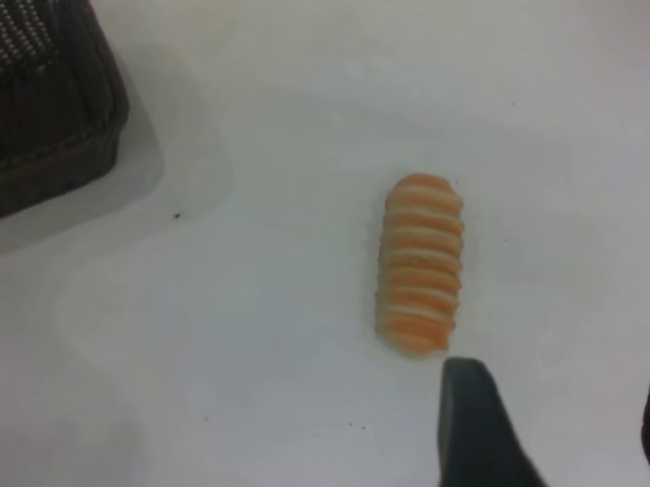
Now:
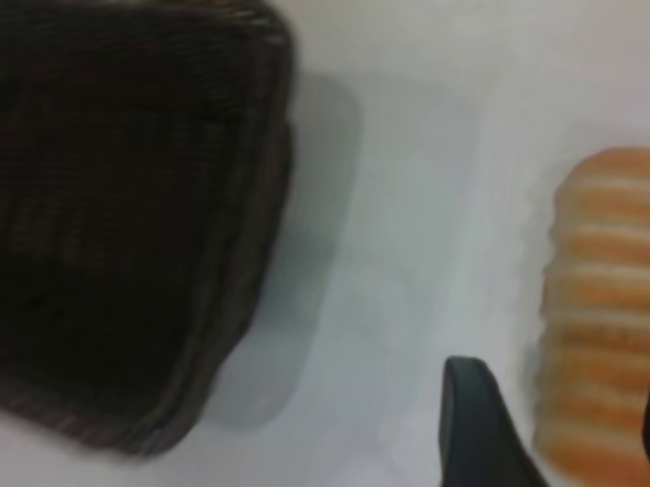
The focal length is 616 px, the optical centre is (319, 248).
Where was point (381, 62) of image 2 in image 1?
[287, 127]
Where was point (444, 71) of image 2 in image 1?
[326, 136]
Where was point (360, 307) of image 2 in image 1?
[271, 269]
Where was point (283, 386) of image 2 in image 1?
[216, 318]
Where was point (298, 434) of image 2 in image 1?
[225, 348]
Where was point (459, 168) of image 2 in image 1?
[335, 190]
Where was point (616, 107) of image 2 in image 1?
[423, 163]
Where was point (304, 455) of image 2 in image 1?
[229, 361]
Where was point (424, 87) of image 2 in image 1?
[314, 144]
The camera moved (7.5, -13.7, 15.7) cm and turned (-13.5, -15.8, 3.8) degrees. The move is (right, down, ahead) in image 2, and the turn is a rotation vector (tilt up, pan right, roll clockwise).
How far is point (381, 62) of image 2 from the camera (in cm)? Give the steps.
In image 1: (287, 127)
Lens distortion: small
Corrected for the turn = (287, 127) rotated by (13.5, 15.8, -3.8) degrees = (450, -43)
Shift in y = -43 - 62 = -105 px
Pixels from centre = -43 - 248 = -291 px
Depth = (focal length · move down - pixels from centre · move ahead) / shift = (616 · (-13.7) - (-291) · 15.7) / (-105) = (-8439.2 - (-4568.7)) / (-105) = -3870.5 / (-105) = 36.9 cm
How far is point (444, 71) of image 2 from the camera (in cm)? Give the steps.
In image 1: (326, 136)
Lens distortion: small
Corrected for the turn = (326, 136) rotated by (13.5, 15.8, -3.8) degrees = (495, -40)
Shift in y = -40 - 71 = -111 px
Pixels from centre = -40 - 248 = -288 px
Depth = (focal length · move down - pixels from centre · move ahead) / shift = (616 · (-13.7) - (-288) · 15.7) / (-111) = (-8439.2 - (-4521.6)) / (-111) = -3917.6 / (-111) = 35.3 cm
